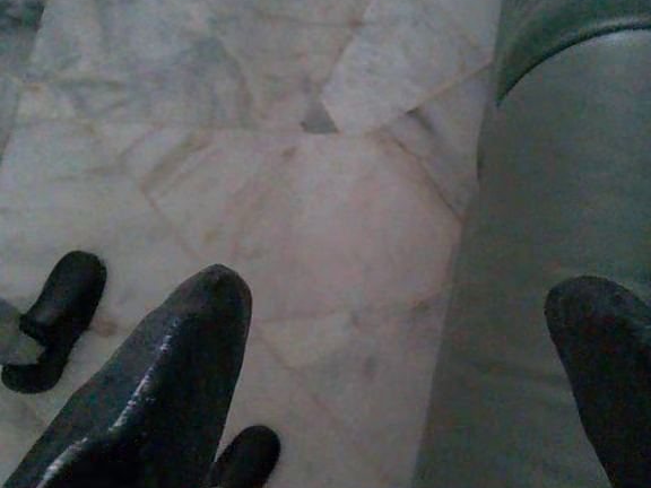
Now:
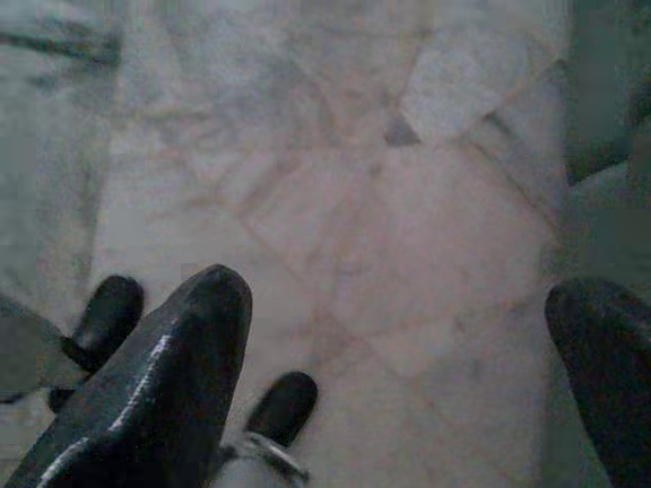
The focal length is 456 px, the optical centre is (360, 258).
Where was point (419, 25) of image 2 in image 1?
[351, 16]
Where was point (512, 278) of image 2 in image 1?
[417, 277]
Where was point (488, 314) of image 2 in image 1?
[388, 311]
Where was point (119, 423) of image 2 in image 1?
on the gripper
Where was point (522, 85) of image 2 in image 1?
[451, 84]
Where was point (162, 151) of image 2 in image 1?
[72, 116]
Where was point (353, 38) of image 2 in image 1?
[281, 23]
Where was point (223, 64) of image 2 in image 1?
[145, 37]
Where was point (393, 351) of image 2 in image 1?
[284, 339]
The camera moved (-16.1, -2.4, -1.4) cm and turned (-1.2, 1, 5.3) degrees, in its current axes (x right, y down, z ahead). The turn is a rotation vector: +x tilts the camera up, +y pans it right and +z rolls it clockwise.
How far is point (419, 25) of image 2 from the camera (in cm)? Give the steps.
Match in image 1: (351, 16)
Lens distortion: small
Without the rotation = (351, 16) rotated by (1.2, -1, -5.3) degrees = (320, 6)
Shift in x = 320 - 419 = -99 px
Pixels from centre = 320 - 360 = -40 px
Depth = (focal length * move right - pixels from centre * move ahead) / shift = (456 * (-16.1) - (-40) * (-1.4)) / (-99) = (-7341.6 - 56) / (-99) = -7397.6 / (-99) = 74.7 cm
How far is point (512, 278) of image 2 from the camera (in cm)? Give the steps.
Match in image 1: (417, 277)
Lens distortion: small
Without the rotation = (417, 277) rotated by (1.2, -1, -5.3) degrees = (410, 262)
Shift in x = 410 - 512 = -102 px
Pixels from centre = 410 - 360 = 50 px
Depth = (focal length * move right - pixels from centre * move ahead) / shift = (456 * (-16.1) - 50 * (-1.4)) / (-102) = (-7341.6 - (-70)) / (-102) = -7271.6 / (-102) = 71.3 cm
